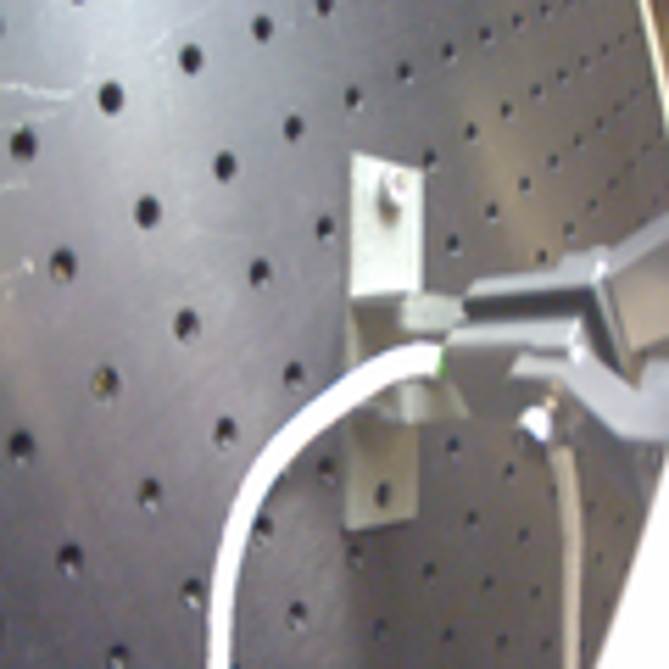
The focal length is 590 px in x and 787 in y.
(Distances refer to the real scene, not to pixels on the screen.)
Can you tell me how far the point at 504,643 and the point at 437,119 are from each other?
0.162 m

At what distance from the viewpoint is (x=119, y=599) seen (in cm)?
13.8

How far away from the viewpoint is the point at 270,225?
16.4cm

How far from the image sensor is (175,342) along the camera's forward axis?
0.486ft

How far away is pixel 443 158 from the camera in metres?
0.204

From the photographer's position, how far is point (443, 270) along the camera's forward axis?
8.01 inches

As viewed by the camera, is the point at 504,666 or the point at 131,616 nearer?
the point at 131,616

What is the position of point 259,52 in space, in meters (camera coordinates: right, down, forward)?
(-0.022, -0.061, 0.162)

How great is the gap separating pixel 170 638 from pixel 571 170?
0.222 meters

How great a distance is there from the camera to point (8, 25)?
0.122 metres

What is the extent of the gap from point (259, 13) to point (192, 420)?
9.0 centimetres

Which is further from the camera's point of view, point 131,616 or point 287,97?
point 287,97

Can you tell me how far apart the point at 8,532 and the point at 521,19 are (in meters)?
0.240

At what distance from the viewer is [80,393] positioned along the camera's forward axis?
0.439ft

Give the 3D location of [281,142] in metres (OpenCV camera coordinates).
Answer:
(-0.015, -0.042, 0.166)

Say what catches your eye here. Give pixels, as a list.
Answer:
- cable [242, 493]
- grey clip [387, 292]

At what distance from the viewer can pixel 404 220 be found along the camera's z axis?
0.188 m

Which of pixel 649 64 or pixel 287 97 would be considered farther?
pixel 649 64
